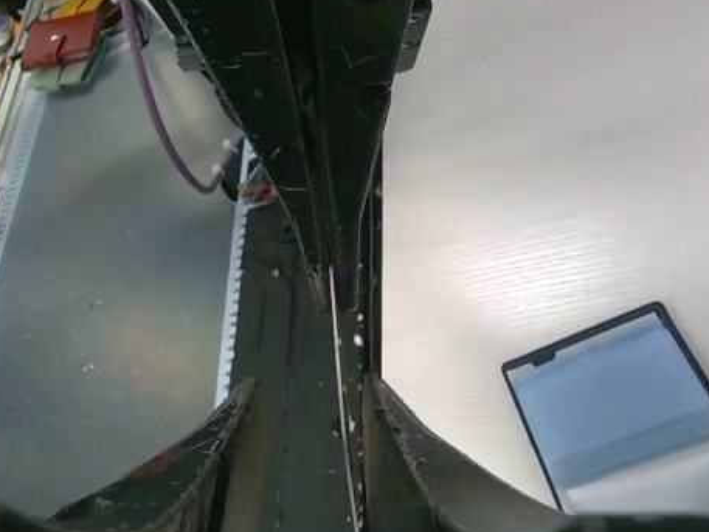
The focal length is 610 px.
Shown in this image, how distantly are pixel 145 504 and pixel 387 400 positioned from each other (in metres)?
0.062

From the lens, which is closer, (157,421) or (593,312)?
(593,312)

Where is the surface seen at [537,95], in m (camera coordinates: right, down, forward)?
(0.141, -0.131, 0.484)

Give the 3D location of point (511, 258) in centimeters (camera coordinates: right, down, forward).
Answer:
(11.0, -0.5, 43.2)

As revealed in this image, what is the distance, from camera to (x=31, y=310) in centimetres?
63.4

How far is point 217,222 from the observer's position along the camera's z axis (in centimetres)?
57.0

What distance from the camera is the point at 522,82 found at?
0.496 m

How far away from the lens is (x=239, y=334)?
499 millimetres

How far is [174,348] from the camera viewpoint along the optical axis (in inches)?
20.72

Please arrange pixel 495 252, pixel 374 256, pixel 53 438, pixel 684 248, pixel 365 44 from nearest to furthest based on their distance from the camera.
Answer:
1. pixel 365 44
2. pixel 684 248
3. pixel 495 252
4. pixel 374 256
5. pixel 53 438

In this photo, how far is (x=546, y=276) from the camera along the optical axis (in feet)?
1.362

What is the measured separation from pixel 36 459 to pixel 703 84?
2.041ft

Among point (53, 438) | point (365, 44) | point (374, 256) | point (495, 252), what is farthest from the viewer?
point (53, 438)

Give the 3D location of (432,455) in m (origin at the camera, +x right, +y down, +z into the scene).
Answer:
(0.012, 0.030, 0.095)

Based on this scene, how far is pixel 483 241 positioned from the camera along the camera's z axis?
0.447 m

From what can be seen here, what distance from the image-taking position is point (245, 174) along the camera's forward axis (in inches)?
22.87

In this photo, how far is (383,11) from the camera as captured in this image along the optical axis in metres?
0.130

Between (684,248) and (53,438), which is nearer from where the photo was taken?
(684,248)

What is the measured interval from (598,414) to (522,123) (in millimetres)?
232

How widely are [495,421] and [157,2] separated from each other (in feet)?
1.054

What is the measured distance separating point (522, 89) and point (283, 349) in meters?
0.278

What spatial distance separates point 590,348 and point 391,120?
0.868 ft

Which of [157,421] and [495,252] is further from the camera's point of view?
[157,421]
